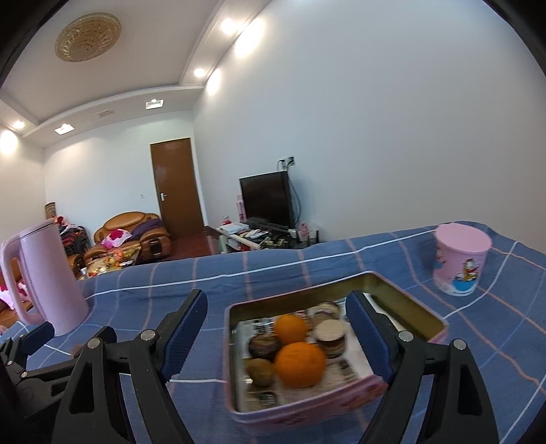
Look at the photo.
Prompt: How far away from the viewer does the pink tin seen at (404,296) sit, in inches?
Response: 7.7in

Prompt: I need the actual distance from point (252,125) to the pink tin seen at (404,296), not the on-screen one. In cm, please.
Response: 217.3cm

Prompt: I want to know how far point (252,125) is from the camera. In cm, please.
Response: 195.9cm

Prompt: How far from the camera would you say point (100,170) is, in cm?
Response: 289.9cm

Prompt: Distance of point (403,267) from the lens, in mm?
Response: 300mm

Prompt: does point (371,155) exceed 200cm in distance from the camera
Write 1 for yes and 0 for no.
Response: 0

